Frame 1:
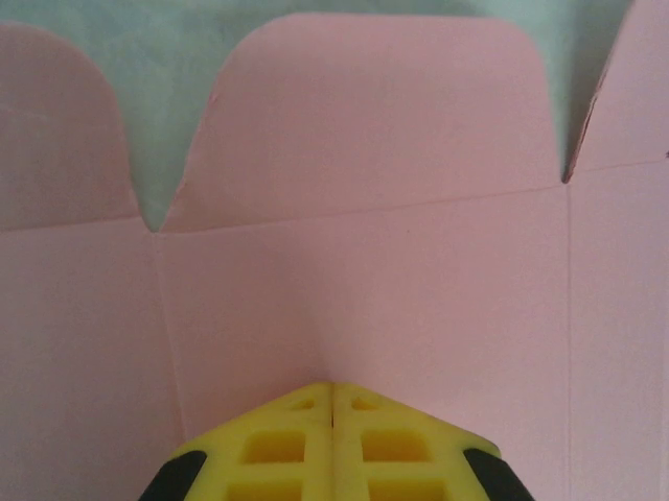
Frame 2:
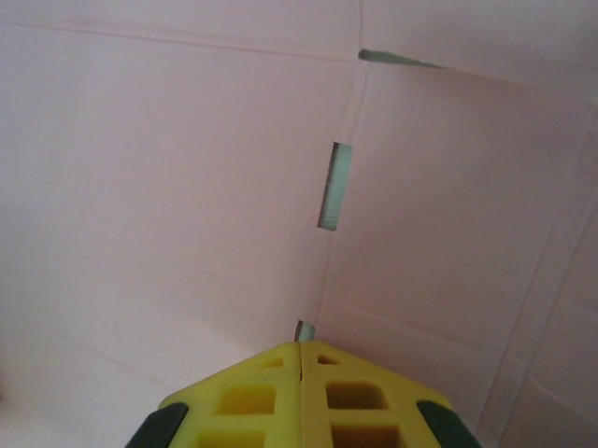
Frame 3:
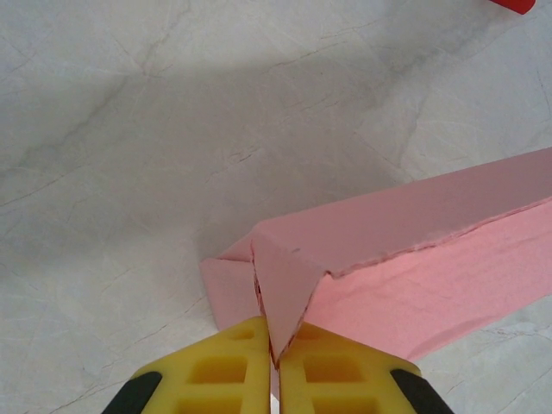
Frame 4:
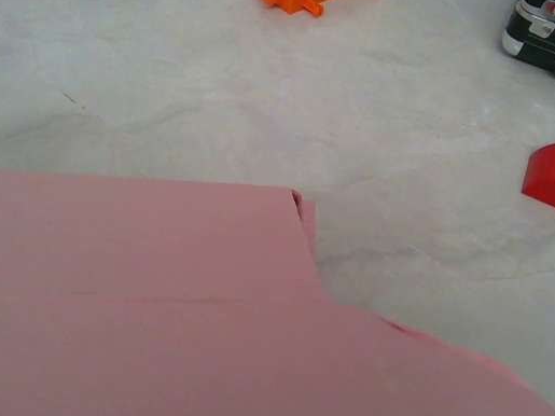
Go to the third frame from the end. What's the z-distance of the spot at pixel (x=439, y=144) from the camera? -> about 7.7 centimetres
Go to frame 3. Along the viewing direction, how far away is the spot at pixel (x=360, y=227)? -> about 9.5 centimetres
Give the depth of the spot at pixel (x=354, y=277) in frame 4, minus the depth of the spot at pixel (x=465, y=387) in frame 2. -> 9.7 centimetres
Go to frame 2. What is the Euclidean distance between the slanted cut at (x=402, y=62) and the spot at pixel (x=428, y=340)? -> about 6.2 centimetres
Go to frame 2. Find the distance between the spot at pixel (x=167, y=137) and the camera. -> about 10.1 centimetres
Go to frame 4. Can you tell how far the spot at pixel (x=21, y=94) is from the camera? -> about 23.3 centimetres
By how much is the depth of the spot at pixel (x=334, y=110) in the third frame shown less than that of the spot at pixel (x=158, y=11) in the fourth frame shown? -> 6.5 centimetres
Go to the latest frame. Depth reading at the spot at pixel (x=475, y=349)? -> about 16.6 centimetres
